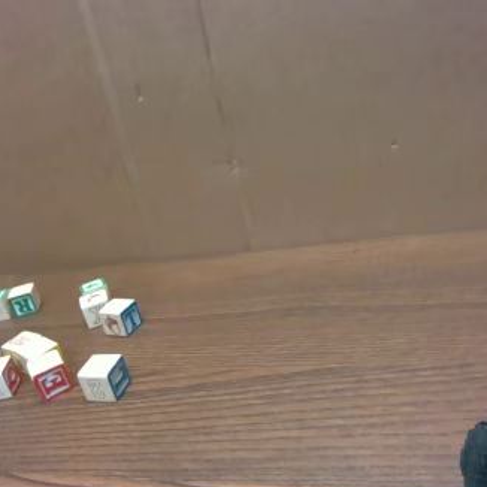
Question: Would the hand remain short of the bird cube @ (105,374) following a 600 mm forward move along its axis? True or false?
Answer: false

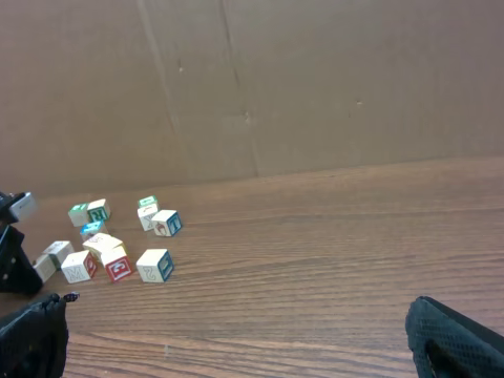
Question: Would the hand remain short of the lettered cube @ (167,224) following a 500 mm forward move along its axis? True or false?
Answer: false

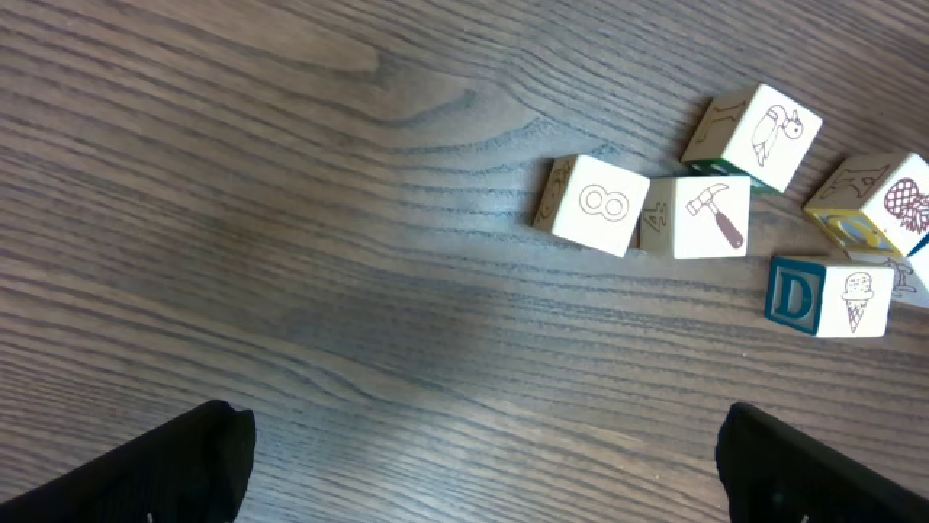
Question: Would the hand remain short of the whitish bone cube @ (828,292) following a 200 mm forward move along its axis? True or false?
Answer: false

